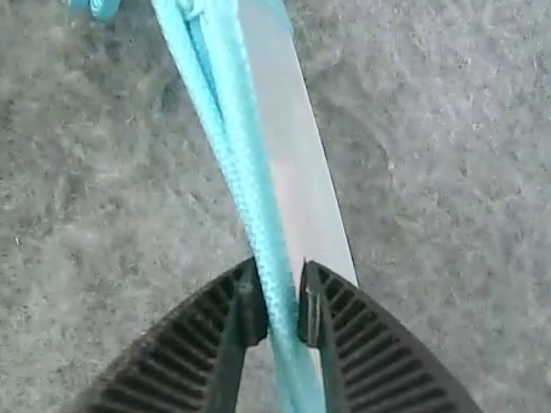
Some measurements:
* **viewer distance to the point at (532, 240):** 10.2 inches
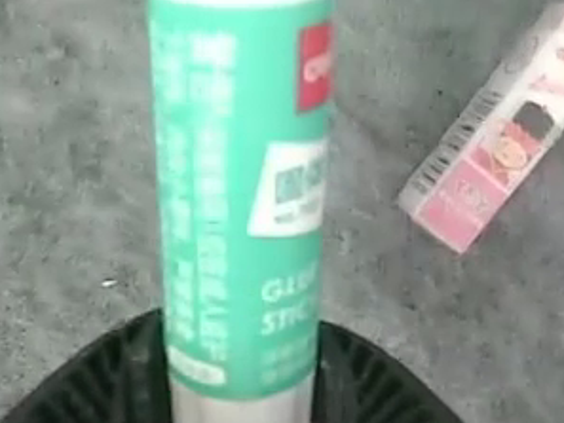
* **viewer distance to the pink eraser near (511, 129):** 7.4 inches
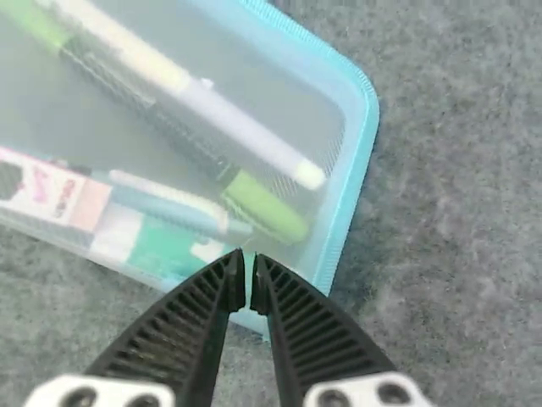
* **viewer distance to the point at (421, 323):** 6.9 inches
